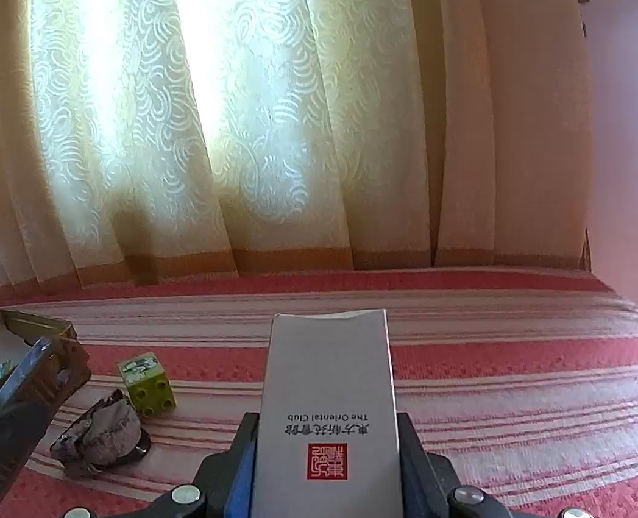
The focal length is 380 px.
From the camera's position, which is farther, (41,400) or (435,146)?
(435,146)

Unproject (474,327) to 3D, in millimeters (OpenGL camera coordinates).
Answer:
(149, -61, -332)

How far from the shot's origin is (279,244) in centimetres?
47.8

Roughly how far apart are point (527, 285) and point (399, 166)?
0.216 metres

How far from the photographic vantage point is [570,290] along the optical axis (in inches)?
15.85

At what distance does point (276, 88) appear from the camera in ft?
1.306

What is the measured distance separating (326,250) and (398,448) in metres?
0.390

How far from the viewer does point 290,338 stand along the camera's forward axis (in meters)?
0.123

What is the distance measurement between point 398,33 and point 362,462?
43.3 cm

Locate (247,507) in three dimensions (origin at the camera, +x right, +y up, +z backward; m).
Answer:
(-0.019, -0.062, -0.078)

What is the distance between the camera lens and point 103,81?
0.422 m

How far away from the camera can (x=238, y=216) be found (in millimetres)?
471

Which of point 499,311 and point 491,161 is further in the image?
point 491,161

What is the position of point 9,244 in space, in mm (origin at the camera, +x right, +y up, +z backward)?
(-503, 52, -459)

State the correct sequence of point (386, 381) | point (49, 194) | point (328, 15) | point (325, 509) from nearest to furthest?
point (325, 509) < point (386, 381) < point (328, 15) < point (49, 194)

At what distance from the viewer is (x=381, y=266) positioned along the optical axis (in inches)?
19.22

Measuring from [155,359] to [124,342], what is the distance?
0.120 metres

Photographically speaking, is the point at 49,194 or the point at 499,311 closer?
the point at 499,311

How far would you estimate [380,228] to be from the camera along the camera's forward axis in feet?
1.545

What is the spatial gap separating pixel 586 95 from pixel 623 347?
0.330 meters

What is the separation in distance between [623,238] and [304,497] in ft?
2.256

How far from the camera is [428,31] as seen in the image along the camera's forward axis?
370 mm

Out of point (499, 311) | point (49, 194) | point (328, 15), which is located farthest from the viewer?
point (49, 194)
